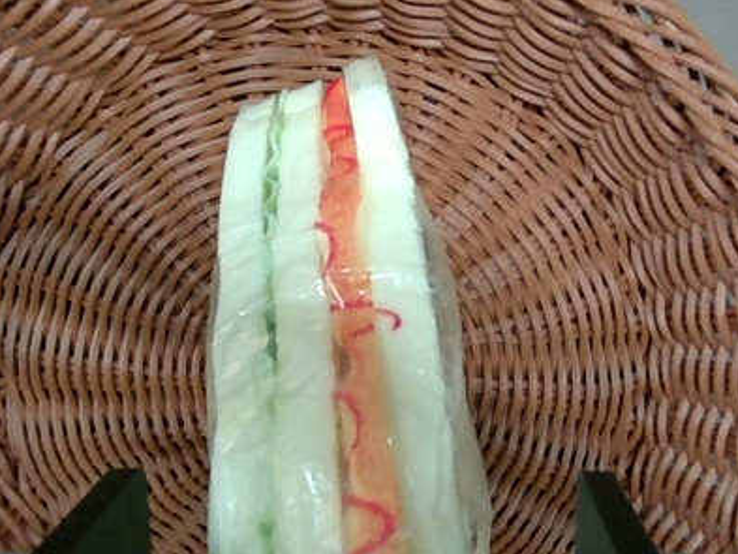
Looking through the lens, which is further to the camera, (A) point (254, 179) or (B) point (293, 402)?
(A) point (254, 179)

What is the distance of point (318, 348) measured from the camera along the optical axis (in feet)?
0.482

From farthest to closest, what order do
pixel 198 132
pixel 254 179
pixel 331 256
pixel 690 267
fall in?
pixel 198 132, pixel 690 267, pixel 254 179, pixel 331 256

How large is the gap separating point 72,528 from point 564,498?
16.8 cm

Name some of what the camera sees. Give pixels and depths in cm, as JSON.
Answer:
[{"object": "sandwich", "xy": [344, 391], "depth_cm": 14.2}, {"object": "woven basket", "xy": [643, 166], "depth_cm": 21.1}]

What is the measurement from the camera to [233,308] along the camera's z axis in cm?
16.0

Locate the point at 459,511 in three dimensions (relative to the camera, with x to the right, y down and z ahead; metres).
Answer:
(0.017, 0.043, 0.135)

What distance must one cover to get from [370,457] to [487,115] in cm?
13.2

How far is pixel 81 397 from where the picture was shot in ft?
0.818

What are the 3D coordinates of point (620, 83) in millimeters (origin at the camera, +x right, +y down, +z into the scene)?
(71, -54, 197)

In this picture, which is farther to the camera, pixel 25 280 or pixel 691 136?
pixel 25 280

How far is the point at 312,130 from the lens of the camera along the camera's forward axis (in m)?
0.180

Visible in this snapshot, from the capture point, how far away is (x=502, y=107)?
230 millimetres

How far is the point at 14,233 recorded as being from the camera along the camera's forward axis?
24.6 centimetres

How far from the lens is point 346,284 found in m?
0.153

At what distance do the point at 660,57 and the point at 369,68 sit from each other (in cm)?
7.6

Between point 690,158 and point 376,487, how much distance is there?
5.07 inches

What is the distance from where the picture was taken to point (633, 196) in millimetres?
222
